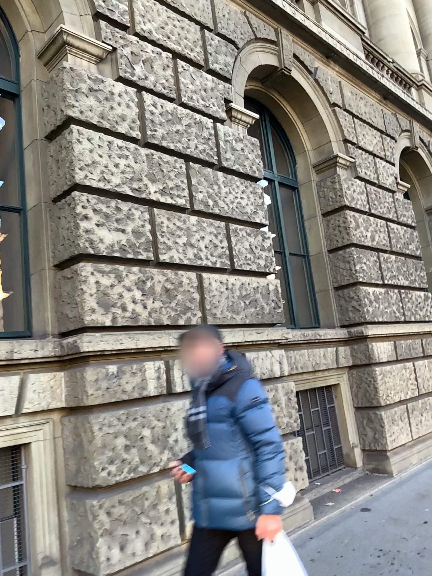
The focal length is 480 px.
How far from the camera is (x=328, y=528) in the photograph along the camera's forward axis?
422 cm

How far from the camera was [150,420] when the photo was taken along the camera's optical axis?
3.31 m

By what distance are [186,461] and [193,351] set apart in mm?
542

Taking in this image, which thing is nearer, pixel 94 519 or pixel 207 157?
pixel 94 519

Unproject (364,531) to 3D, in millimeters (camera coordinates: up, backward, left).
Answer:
(-2116, -4059, -1269)

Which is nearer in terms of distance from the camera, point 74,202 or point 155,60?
point 74,202

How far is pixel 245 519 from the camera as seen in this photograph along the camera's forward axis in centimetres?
218

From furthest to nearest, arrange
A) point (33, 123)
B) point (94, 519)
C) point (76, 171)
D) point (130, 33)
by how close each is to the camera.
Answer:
1. point (130, 33)
2. point (33, 123)
3. point (76, 171)
4. point (94, 519)

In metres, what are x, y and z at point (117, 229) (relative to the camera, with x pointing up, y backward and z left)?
(0.38, -3.51, 0.72)

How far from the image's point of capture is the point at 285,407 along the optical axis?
445cm

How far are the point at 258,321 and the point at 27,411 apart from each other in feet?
7.18

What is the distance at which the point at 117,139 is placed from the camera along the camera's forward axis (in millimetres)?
3693

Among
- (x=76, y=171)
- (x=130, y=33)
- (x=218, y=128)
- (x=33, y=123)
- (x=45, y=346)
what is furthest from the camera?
(x=218, y=128)

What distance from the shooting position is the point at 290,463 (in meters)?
4.32

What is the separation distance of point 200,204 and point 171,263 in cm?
71

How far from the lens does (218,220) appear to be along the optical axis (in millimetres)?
4383

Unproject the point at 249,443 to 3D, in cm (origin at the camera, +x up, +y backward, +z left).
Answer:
(-76, -225, -16)

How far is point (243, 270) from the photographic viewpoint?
4.48 meters

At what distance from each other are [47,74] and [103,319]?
2.03 meters

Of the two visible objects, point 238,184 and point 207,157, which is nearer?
point 207,157

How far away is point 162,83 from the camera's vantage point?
4215 mm

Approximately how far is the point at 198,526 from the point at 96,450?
42.4 inches

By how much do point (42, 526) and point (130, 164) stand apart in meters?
2.62
